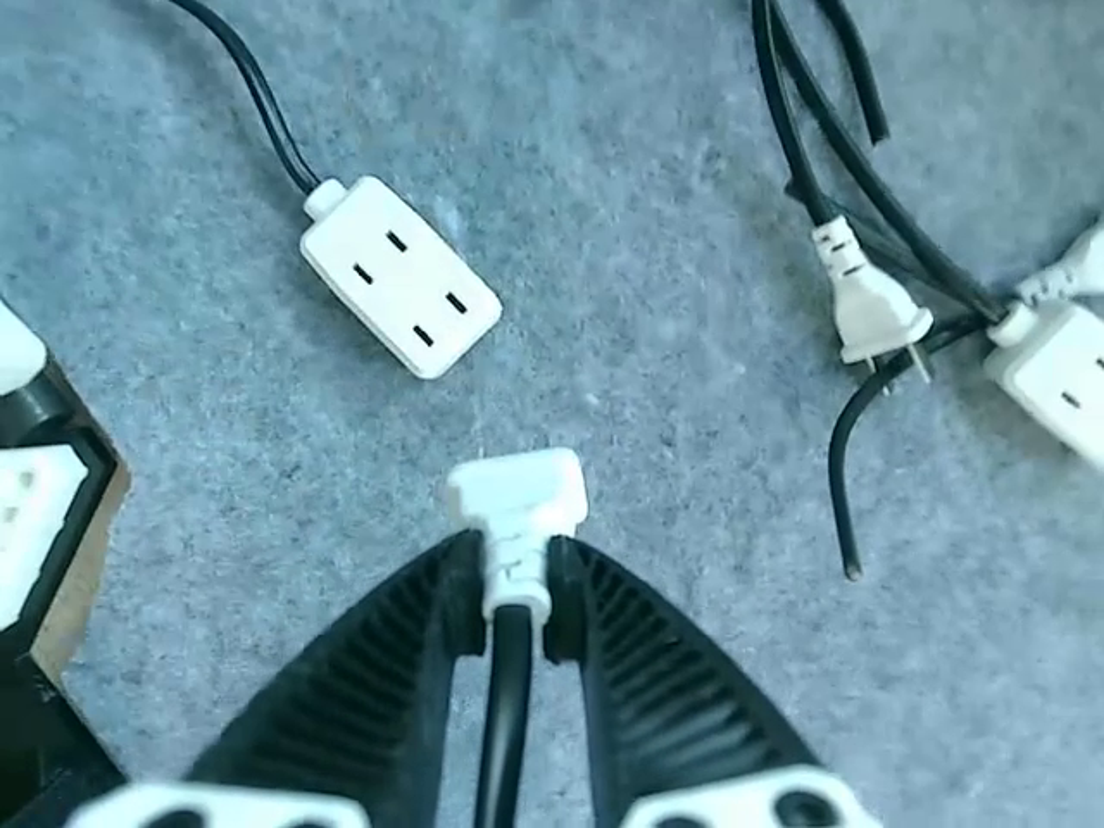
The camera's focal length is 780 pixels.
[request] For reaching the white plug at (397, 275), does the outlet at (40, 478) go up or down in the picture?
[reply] up
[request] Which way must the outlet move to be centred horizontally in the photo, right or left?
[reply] right
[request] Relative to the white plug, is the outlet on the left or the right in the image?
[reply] left
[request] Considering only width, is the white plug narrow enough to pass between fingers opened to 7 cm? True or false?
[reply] true
